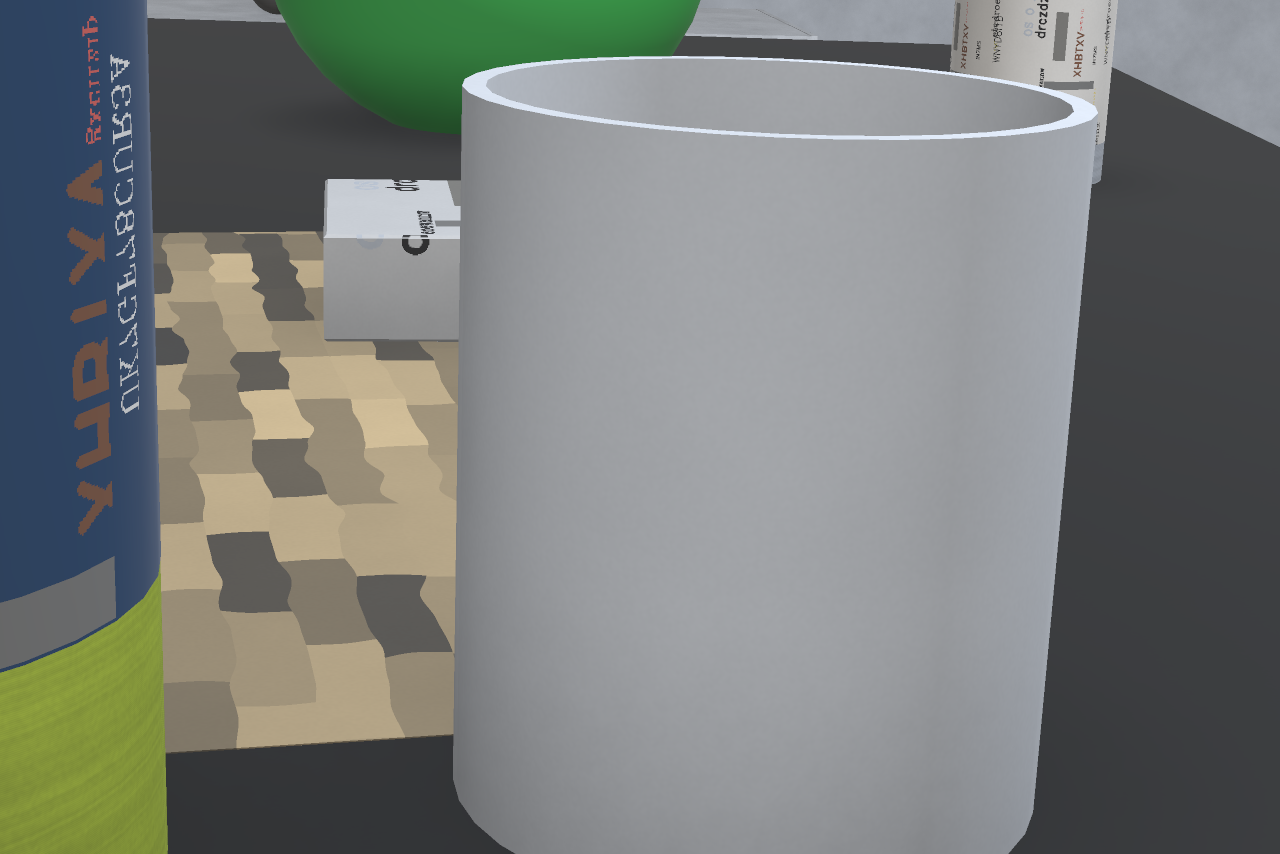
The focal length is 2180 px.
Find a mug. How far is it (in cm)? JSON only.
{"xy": [760, 452], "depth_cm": 25.2}
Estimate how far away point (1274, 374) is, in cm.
54.6
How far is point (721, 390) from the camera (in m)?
0.251
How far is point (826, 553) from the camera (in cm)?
25.6
